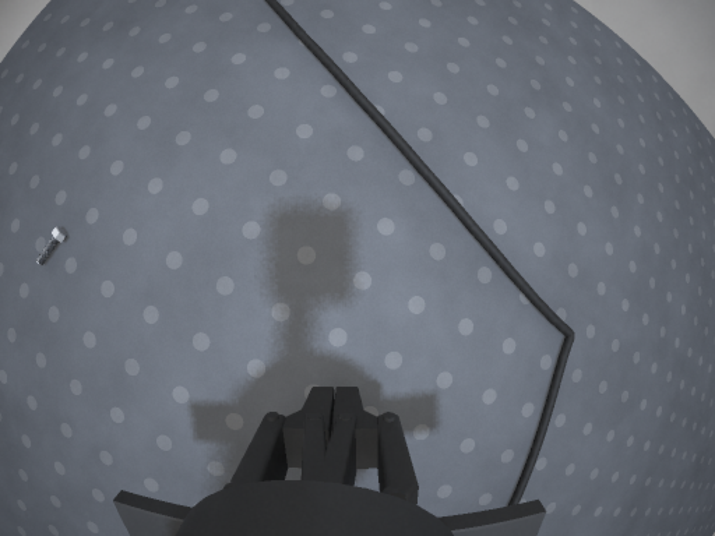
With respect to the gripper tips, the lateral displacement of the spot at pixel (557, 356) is 12.1 cm to the right.
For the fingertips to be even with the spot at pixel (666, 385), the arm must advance 3.2 cm.
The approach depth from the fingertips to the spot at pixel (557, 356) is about 2.4 cm.
